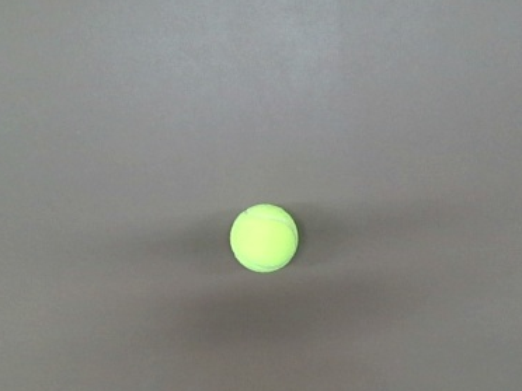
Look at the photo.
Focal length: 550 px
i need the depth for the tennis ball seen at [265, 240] The depth is 0.480 m.
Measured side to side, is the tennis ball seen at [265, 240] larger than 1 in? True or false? True.
